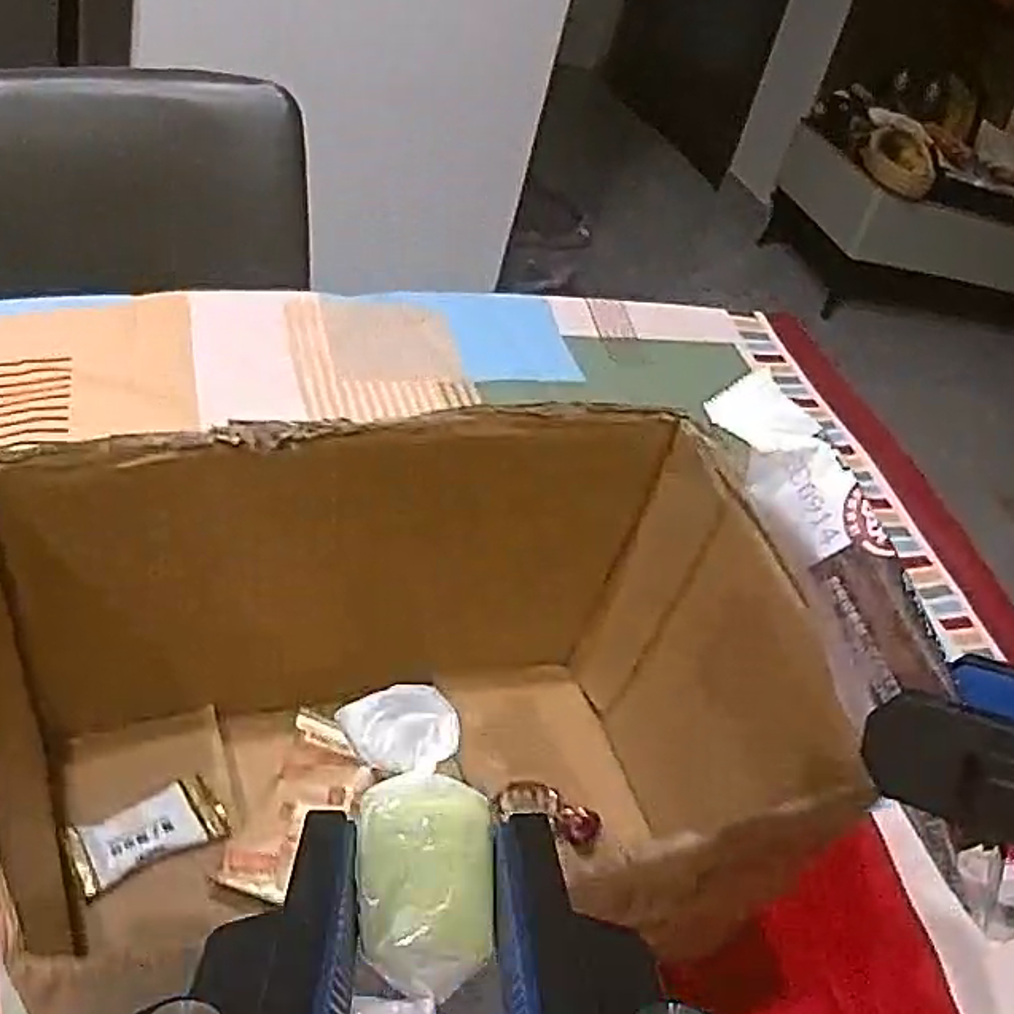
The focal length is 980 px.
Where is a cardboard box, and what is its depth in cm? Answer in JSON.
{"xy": [564, 565], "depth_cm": 36.7}
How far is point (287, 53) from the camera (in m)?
1.171
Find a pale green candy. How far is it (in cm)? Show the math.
Pixel: (422, 831)
Edge pixels: (425, 772), (425, 995)
Span in the image = 995 - 772 = 223 px
Real span: about 2.7 cm
Distance from the camera = focal length * real span / span in the image = 980 * 2.7 / 223 = 11.9 cm
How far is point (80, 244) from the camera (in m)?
0.590
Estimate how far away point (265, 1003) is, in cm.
8.1
